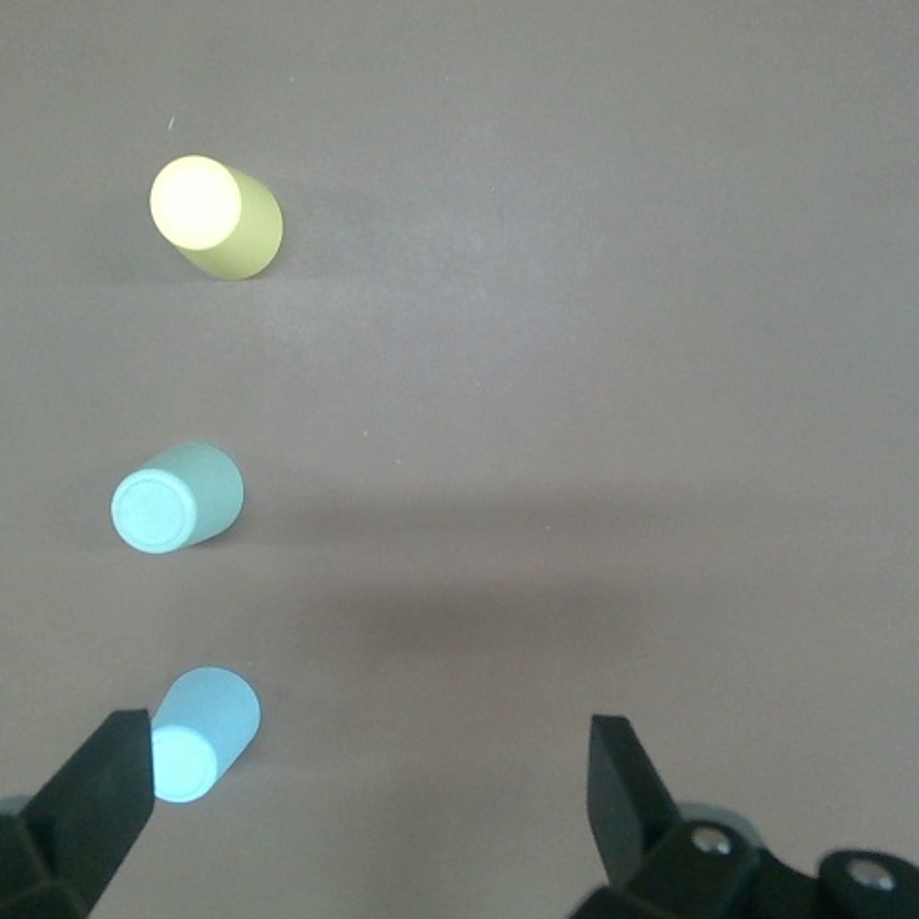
| object width the yellow cup | 6.3cm |
